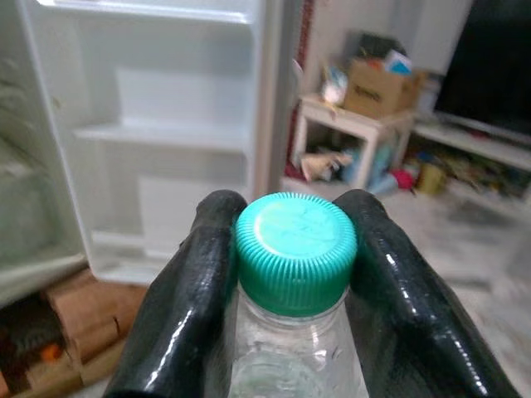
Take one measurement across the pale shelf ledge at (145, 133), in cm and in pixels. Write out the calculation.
True size ~ 31.1 cm
Edges: (78, 127), (247, 143)
Size in pixels = sqrt((247 - 78)**2 + (143 - 127)**2) = 170 px
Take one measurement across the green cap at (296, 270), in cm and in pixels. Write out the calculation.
True size ~ 3.0 cm
Edges: (296, 193), (296, 316)
Size in pixels = 316 - 193 = 123 px
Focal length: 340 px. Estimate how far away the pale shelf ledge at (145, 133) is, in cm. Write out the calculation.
Depth = focal length * true size / size in pixels = 340 * 31.1 / 170 = 62.2 cm
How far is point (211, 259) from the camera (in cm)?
6.4
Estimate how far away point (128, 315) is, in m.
0.877
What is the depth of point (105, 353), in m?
0.853
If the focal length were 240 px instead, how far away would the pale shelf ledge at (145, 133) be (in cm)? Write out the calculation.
Depth = focal length * true size / size in pixels = 240 * 31.1 / 170 = 43.9 cm
